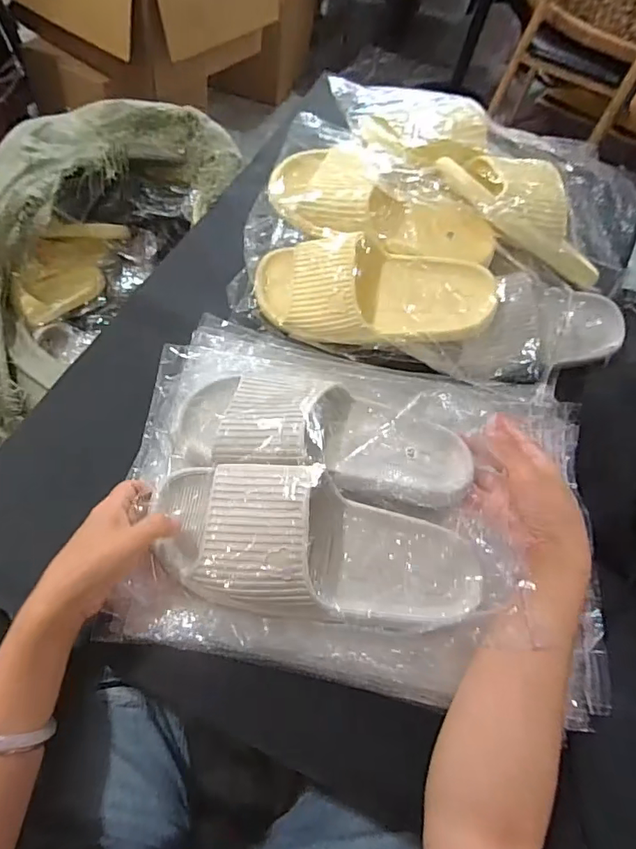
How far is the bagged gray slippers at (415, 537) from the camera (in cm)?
43.7
